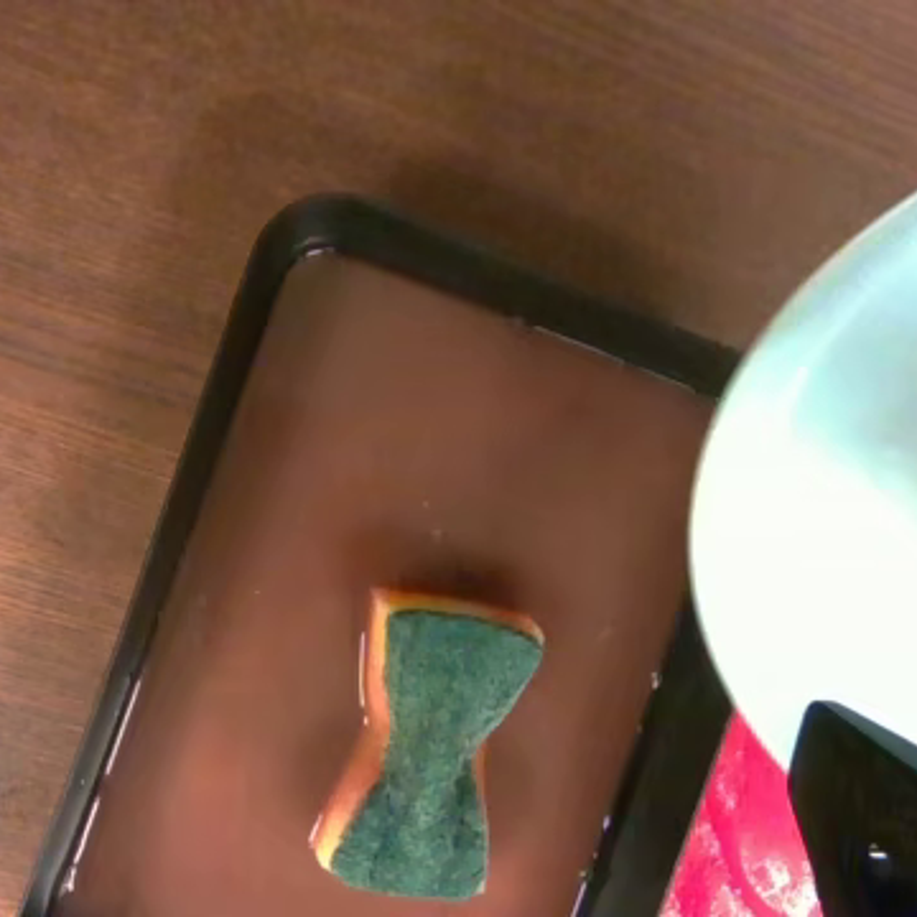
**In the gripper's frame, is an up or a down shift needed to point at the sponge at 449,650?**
Down

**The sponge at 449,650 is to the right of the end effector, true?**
Yes

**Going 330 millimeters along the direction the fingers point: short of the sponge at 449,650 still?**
No

